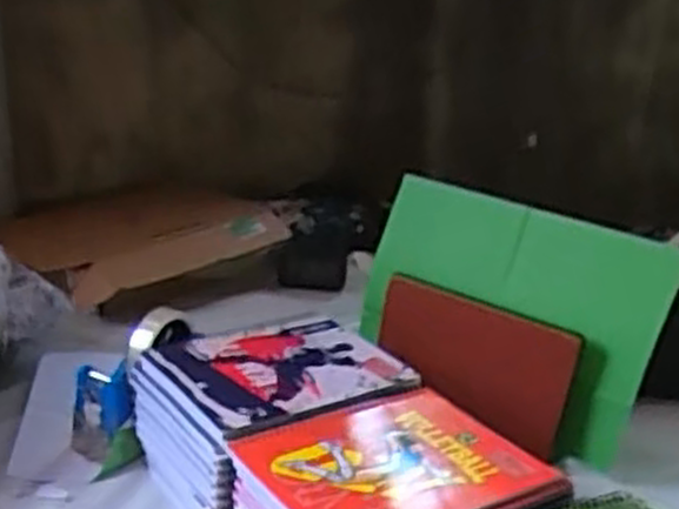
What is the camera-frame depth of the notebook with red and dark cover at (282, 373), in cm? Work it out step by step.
Opposite edges: (147, 355), (420, 384)
Actual size parallel to the image plane ≈ 23.8 cm
Apparent size = sqrt((420 - 147)^2 + (384 - 355)^2) = 275 px
Focal length ≈ 940 px
Depth = focal length * actual size / apparent size = 940 * 23.8 / 275 = 81.4 cm
